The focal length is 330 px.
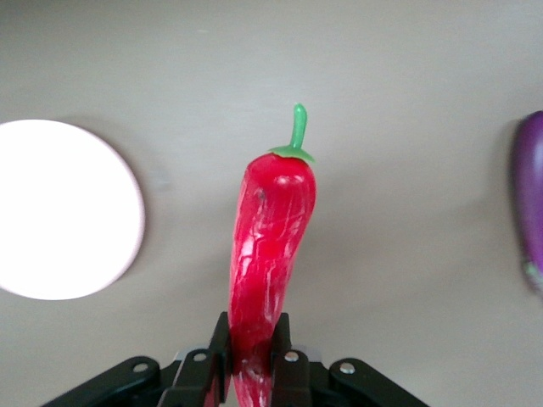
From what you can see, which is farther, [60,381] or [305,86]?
[60,381]

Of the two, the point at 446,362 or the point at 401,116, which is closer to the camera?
the point at 401,116

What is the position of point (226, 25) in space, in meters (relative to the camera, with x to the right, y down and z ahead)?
(-0.052, -0.198, 0.357)

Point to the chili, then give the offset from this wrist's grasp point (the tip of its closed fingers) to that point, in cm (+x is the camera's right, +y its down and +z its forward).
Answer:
(270,253), offset (0.9, -4.4, -3.9)

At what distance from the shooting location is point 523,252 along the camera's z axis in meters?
0.414

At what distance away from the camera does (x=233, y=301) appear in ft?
0.442

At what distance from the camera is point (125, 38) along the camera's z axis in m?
0.355

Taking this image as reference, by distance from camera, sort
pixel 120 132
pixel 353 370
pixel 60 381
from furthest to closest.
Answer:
pixel 60 381
pixel 120 132
pixel 353 370

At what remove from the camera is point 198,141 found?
375 millimetres

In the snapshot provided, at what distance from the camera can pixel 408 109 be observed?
37.9 cm

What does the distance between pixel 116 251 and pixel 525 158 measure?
1.574 feet

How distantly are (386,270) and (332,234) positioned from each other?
0.084 meters

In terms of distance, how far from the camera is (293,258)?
0.132 m

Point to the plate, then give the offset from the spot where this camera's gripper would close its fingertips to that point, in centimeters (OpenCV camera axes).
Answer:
(60,212), offset (-23.4, -5.6, 20.9)

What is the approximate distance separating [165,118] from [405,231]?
313mm

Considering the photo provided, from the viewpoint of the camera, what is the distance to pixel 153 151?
14.73 inches

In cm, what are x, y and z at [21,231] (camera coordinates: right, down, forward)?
(-28.9, 2.7, 37.3)

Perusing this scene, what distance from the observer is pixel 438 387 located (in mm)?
438

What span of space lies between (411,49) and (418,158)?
0.123 metres
